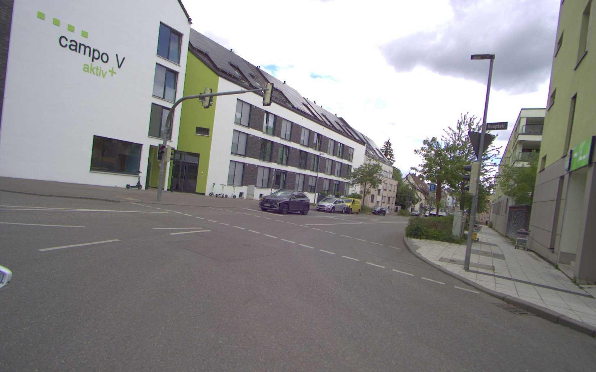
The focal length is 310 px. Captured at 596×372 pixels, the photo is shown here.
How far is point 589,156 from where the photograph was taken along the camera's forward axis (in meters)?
8.72

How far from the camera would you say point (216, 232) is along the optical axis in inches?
352

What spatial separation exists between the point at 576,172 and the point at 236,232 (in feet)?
38.3

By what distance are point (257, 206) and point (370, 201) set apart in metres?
38.5

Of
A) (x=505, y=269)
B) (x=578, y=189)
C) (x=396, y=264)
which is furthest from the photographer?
(x=578, y=189)

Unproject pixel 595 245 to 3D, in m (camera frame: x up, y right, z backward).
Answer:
(-1.34, 8.07, -8.33)

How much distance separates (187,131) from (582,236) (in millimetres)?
26614

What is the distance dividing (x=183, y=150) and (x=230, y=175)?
197 inches

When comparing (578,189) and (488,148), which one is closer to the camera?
(488,148)

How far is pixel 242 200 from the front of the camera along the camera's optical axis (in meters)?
28.4

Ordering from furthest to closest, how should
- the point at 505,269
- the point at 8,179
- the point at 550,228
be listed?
the point at 8,179 → the point at 550,228 → the point at 505,269

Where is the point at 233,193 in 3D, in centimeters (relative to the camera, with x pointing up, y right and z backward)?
(9, -624, -2923)

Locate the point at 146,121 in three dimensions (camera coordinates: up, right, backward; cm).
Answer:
(512, -1120, -2253)

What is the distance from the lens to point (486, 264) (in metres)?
9.73

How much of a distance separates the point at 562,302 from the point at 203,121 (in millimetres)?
26697

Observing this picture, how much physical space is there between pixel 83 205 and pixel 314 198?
113 feet

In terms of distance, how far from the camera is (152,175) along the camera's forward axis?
26798mm

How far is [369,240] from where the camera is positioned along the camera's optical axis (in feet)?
41.6

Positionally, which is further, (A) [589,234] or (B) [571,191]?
(B) [571,191]

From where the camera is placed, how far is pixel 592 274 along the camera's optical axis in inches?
328

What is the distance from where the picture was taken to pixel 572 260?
1068 cm

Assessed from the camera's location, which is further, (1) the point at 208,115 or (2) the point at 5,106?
(1) the point at 208,115

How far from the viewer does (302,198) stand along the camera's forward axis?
72.2 feet
